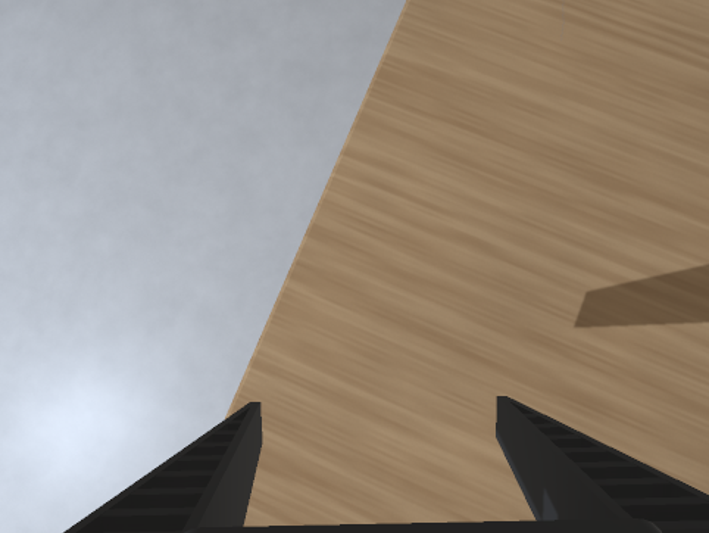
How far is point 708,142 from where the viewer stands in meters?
0.25

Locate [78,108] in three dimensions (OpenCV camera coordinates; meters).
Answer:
(-0.536, -0.307, 1.108)

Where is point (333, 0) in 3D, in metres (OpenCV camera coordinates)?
(-0.042, -0.508, 1.112)

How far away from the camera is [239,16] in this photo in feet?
3.66

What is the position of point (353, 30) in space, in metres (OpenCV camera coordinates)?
(-0.002, -0.448, 1.103)

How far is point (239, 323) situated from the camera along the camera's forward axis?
1.04m

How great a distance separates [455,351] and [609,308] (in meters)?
0.07

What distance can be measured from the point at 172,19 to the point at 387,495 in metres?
1.11

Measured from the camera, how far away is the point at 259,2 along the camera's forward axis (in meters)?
1.12

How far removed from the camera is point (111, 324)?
1055 millimetres

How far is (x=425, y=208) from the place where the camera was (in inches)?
10.02

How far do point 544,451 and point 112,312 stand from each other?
3.450 feet

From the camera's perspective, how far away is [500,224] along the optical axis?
0.25 m

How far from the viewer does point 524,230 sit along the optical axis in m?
0.25

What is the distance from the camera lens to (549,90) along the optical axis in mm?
259
